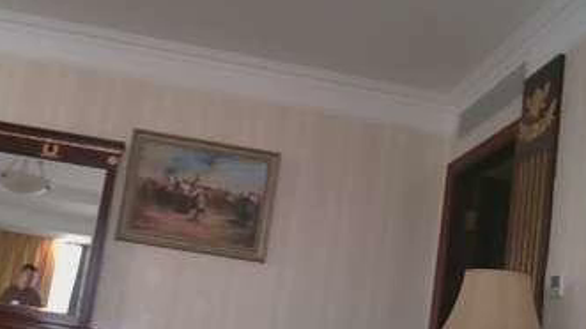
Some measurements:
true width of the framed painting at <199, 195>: 0.80 m
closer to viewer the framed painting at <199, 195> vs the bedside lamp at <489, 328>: the bedside lamp
